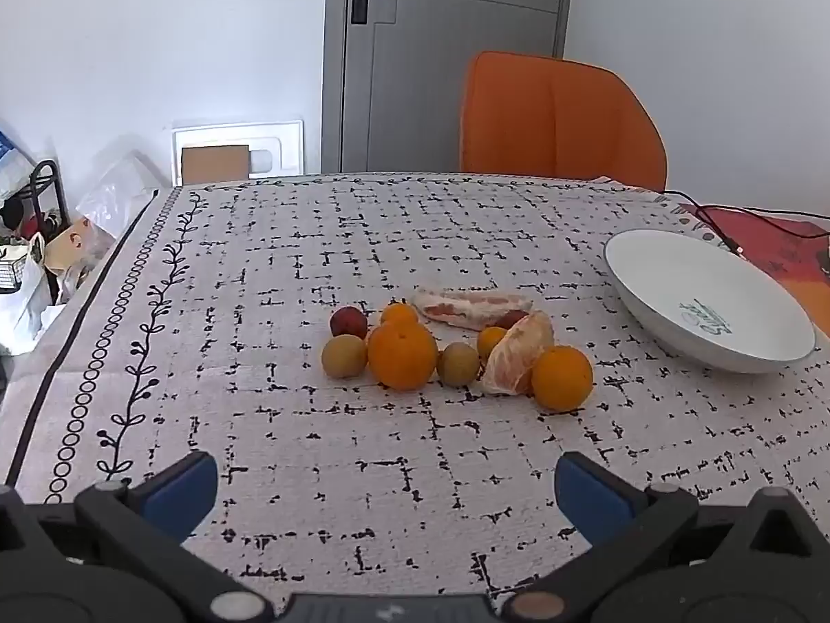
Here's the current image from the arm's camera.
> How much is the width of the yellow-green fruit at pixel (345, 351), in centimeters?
2.6 centimeters.
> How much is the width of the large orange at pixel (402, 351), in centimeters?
3.9 centimeters.
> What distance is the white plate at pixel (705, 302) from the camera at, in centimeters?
40.4 centimeters.
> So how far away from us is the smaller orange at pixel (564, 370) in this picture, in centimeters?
27.7 centimeters.
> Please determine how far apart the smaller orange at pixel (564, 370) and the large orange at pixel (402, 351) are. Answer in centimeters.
9.2 centimeters.
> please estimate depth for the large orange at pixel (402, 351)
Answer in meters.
0.285 meters.
